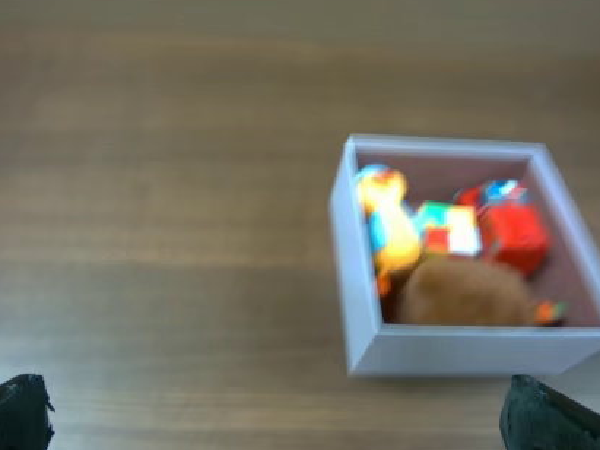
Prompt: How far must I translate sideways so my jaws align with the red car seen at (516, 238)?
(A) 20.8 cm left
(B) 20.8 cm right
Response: B

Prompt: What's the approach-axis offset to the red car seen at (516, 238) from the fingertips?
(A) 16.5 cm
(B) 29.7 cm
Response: B

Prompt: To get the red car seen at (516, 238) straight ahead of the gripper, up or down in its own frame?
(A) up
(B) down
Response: B

